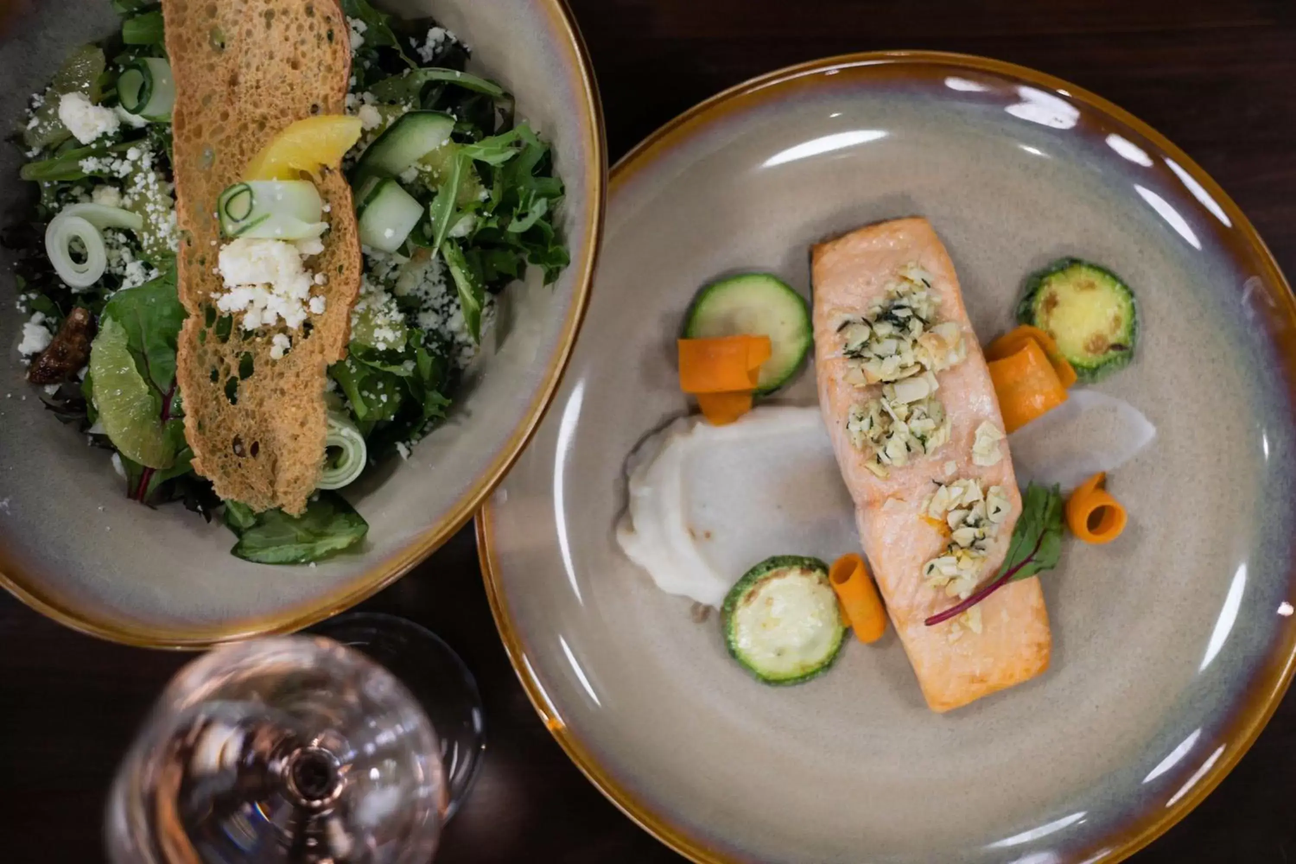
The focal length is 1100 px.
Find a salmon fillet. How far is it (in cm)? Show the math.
Pixel: (910, 483)
Opposite edges: (863, 231), (980, 697)
Span in the image = √((980 - 863)² + (697 - 231)²) = 480 px
Physical span ≈ 15.7 cm
Depth = focal length × physical span / span in the image = 1100 × 15.7 / 480 = 36.0 cm
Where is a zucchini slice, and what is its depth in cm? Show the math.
Pixel: (783, 619)
Opposite edges: (782, 683), (786, 556)
Span in the image = √((786 - 782)² + (683 - 556)²) = 127 px
Physical span ≈ 4.2 cm
Depth = focal length × physical span / span in the image = 1100 × 4.2 / 127 = 36.4 cm
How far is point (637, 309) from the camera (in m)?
0.365
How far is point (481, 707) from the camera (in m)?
0.381
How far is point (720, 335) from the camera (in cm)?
36.5
